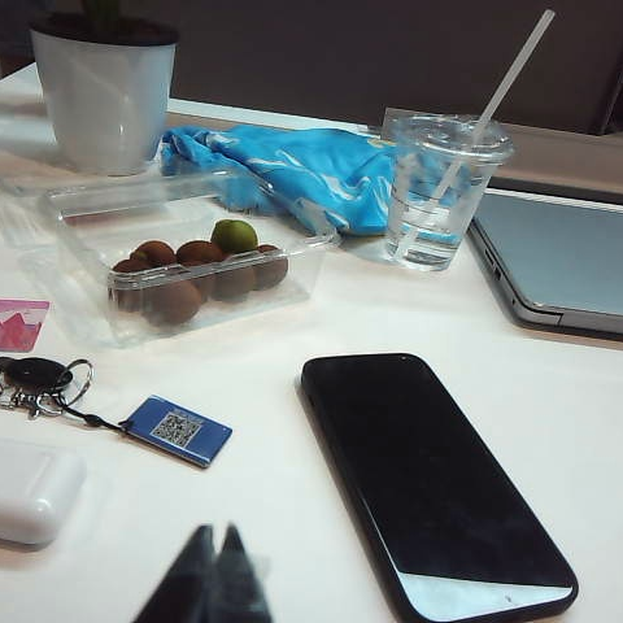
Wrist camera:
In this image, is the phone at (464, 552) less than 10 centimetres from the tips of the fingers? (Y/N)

N

